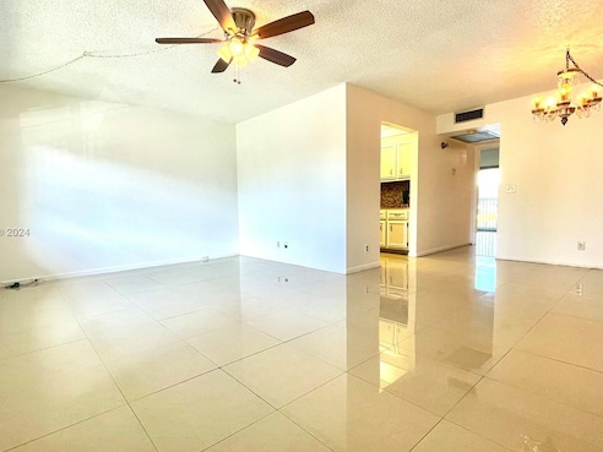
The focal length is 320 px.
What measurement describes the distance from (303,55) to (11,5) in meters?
2.62

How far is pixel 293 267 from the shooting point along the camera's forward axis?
519cm

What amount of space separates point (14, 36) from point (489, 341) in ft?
15.8

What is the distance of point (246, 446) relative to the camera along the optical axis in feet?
4.33

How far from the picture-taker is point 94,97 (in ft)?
14.3

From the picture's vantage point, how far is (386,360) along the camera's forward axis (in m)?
2.13

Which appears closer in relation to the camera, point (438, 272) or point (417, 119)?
point (438, 272)

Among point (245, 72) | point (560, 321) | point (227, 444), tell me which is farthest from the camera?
point (245, 72)

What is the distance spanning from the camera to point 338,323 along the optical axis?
2.76 m

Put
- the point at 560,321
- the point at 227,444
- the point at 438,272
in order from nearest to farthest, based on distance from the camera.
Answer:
the point at 227,444 < the point at 560,321 < the point at 438,272

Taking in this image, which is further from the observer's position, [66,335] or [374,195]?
[374,195]

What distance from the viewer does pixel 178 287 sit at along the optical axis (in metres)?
3.89

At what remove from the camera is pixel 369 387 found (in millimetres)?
1812

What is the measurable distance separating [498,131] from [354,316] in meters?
5.53

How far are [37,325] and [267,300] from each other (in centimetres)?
216

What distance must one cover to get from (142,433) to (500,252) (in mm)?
6175

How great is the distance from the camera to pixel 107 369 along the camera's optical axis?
6.17 feet

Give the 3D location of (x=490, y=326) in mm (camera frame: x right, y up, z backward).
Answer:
(1521, -828, -2785)

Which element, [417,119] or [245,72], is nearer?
[245,72]

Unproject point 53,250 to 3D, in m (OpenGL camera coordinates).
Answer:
(-3.57, -0.35, -4.14)

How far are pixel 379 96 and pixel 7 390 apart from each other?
17.6ft

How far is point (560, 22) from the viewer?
10.6 ft

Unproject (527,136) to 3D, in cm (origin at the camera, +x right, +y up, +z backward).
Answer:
(358, 143, -563)
